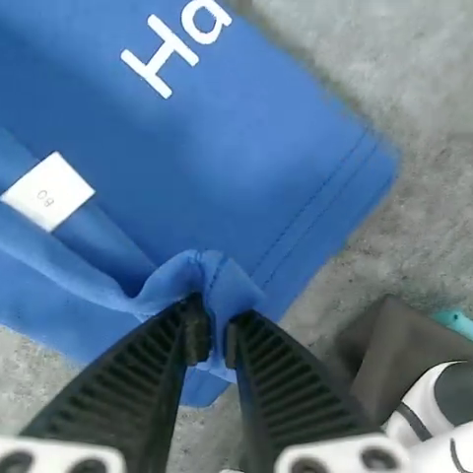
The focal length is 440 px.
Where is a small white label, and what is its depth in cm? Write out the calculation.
Pixel: (48, 191)
Edges: (24, 215), (74, 170)
Size in the image = √((74 - 24)² + (215 - 170)²) = 67 px
True size ≈ 2.4 cm
Distance from the camera = focal length · true size / size in the image = 440 · 2.4 / 67 = 15.8 cm
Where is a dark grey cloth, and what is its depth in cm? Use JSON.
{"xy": [394, 339], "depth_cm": 17.8}
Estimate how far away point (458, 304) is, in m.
0.205
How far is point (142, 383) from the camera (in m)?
0.093
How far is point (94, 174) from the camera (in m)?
0.163
